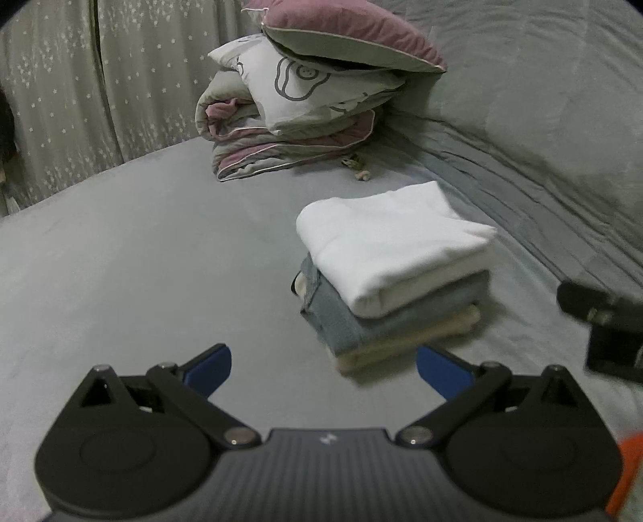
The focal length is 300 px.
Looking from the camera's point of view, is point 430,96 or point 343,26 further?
point 430,96

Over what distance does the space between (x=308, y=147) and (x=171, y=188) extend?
0.41 metres

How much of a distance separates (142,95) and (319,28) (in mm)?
1926

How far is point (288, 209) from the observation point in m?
0.59

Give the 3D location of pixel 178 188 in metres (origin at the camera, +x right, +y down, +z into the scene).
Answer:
(-0.427, -0.256, 0.735)

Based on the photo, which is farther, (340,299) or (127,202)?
(127,202)

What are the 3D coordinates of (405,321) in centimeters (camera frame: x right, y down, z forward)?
(7.9, 4.4, 30.0)

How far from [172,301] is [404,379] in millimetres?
352

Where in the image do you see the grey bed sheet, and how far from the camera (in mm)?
(120, 261), 499 mm

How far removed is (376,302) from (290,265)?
217mm

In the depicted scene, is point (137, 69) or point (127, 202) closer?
point (127, 202)

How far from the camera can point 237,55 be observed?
2.190ft

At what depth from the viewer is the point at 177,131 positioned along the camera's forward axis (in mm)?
1816

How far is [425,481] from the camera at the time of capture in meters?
0.04

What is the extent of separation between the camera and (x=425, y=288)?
0.29 m

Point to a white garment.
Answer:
(390, 240)

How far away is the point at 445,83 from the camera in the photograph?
0.54 m

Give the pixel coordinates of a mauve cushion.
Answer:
(345,31)

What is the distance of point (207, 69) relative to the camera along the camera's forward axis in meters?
1.63

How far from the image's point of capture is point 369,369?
32.8cm
